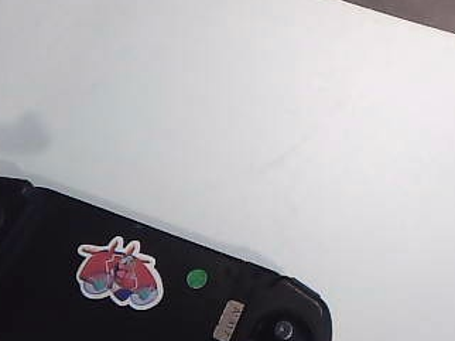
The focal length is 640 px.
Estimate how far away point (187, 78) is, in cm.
41.1
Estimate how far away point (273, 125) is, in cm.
39.2
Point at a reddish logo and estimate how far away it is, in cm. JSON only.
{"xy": [115, 270], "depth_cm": 32.7}
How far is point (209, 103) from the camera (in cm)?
40.1
